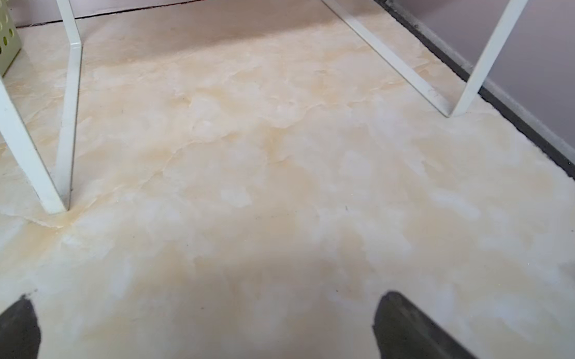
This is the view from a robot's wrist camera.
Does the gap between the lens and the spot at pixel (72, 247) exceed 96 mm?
Yep
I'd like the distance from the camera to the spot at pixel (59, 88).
271 mm
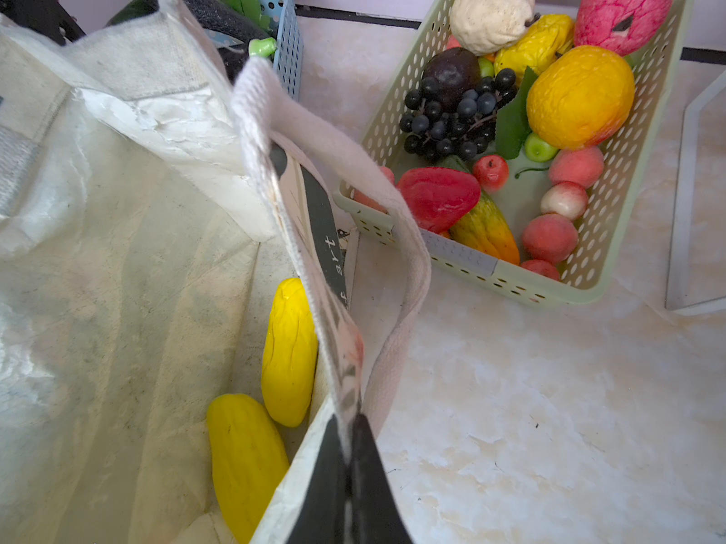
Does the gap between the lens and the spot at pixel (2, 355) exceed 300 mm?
Nope
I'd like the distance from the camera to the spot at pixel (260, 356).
306 mm
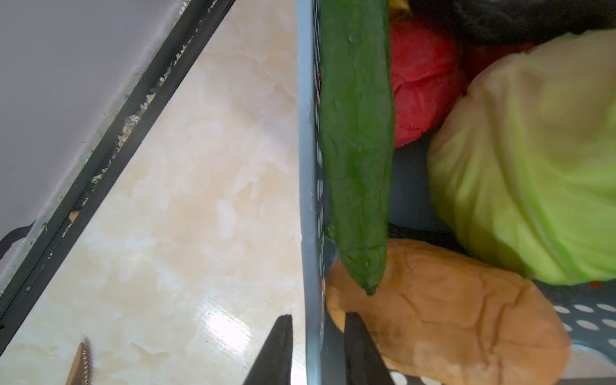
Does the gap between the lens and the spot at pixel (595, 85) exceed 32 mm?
Yep
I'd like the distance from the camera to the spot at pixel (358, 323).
85 mm
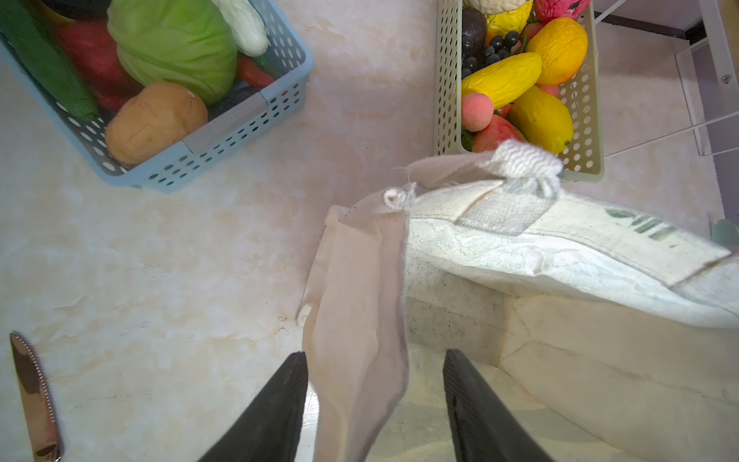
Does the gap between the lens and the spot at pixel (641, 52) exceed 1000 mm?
Nope
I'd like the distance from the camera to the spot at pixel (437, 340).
335 mm
